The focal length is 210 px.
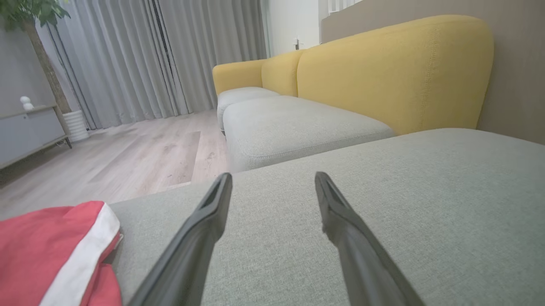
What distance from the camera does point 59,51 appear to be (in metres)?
2.649

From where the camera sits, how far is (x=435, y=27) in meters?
0.604

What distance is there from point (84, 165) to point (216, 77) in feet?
5.472

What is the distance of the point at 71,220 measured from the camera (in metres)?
0.269

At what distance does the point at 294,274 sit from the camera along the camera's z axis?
0.203 metres

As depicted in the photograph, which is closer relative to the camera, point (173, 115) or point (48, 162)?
point (48, 162)

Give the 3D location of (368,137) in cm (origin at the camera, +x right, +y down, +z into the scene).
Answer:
(33.2, -8.4, 71.3)

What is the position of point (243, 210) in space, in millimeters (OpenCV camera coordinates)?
(-41, 70, 302)

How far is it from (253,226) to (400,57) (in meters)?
0.773

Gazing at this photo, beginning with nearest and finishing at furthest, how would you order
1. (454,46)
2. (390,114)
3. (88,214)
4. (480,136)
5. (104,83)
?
1. (88,214)
2. (480,136)
3. (454,46)
4. (390,114)
5. (104,83)

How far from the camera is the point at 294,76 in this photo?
1.648 m

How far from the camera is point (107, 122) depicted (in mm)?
3105

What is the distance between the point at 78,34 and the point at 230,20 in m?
2.079

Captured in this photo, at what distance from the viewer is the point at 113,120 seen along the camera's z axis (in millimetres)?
3131

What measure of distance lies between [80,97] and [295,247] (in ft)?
13.195

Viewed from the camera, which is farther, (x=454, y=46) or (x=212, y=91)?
(x=212, y=91)

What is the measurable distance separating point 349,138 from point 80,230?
68.9 cm

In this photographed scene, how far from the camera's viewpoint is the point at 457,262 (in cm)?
19.7

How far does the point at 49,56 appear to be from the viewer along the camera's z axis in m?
2.526

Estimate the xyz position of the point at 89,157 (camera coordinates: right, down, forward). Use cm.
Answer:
(-168.0, -4.5, 186.3)

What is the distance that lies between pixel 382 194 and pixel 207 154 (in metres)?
1.454

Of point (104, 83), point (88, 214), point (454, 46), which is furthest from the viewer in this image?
point (104, 83)

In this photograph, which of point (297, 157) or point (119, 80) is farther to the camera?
point (119, 80)
